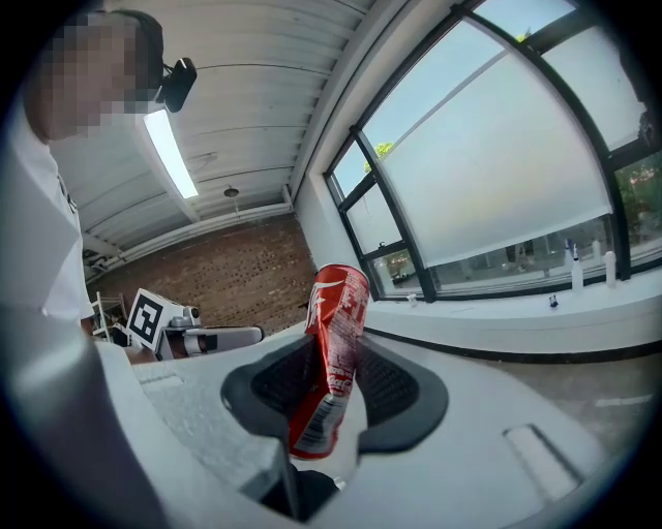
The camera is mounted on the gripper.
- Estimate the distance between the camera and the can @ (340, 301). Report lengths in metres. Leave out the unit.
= 0.11
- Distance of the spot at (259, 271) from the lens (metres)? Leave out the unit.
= 2.58
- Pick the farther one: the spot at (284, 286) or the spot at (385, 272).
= spot at (284, 286)
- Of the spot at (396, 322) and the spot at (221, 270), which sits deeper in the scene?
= spot at (221, 270)
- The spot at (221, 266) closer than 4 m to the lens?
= Yes.
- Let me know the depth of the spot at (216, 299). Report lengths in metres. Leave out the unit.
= 2.17
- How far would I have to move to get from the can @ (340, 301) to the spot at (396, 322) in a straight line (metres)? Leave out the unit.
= 1.68
